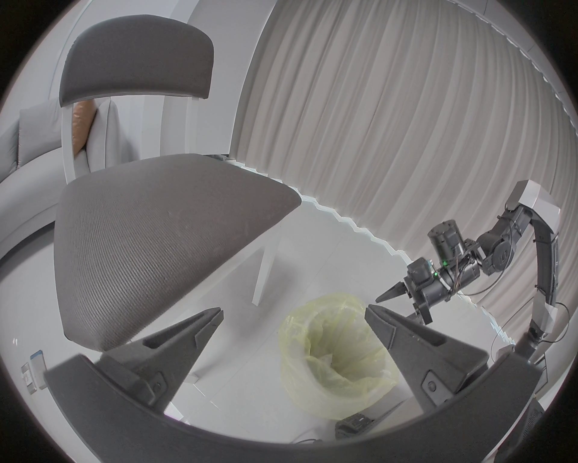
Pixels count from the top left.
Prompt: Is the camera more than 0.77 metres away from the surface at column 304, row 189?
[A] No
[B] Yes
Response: [B]

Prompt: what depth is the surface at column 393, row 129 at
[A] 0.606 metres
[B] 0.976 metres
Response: [B]

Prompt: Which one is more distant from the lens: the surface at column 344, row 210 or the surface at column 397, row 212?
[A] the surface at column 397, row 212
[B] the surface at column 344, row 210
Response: [B]

